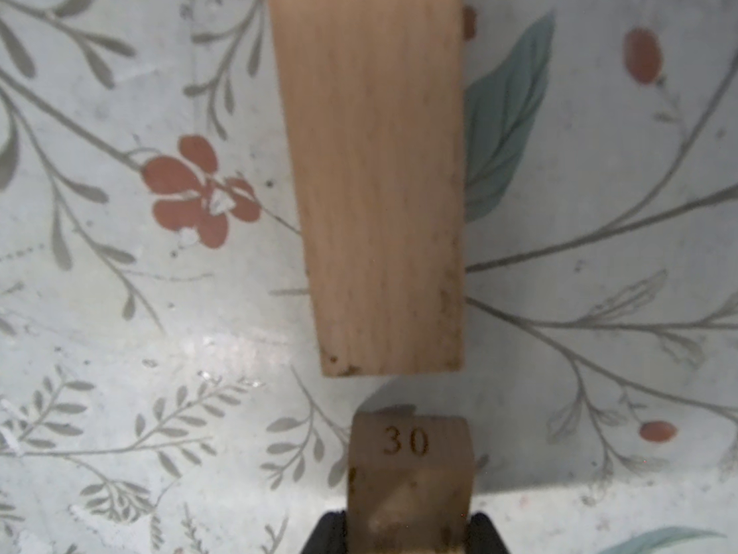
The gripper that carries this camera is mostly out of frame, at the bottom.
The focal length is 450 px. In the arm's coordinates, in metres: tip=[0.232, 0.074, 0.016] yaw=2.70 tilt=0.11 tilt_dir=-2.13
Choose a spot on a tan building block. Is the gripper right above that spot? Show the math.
Tan building block: pixel (409, 465)
Where the gripper would land: (412, 539)
Error right in the picture ≈ -0.001 m
Error up in the picture ≈ 0.023 m
Picture right, in the arm's axes = (cos(yaw), sin(yaw)) = (cos(2.70), sin(2.70)) = (-0.904, 0.427)
Picture up, in the arm's axes = (-sin(yaw), cos(yaw)) = (-0.427, -0.904)
Move = error right × picture right + error up × picture up = -0.001 × (-0.904, 0.427) + 0.023 × (-0.427, -0.904) = (-0.009, -0.021) m
Goal = tip + move = (0.232, 0.074) + (-0.009, -0.021) = (0.223, 0.053) m
Length of the move = √((-0.009)² + (-0.021)²) = 0.023 m
Lined up (within 0.02 m)? 0.023 ≥ 0.02, so no
